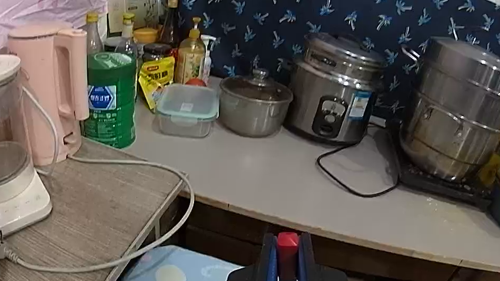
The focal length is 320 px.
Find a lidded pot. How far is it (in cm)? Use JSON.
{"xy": [256, 99], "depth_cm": 73.8}
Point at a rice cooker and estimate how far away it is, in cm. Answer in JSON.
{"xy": [334, 99], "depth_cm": 78.1}
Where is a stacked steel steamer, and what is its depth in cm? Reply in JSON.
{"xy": [462, 112], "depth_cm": 65.7}
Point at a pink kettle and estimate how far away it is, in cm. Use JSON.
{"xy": [52, 96], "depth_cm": 43.7}
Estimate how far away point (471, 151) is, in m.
0.69
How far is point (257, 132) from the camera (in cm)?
79.9
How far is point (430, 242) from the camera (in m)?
0.60
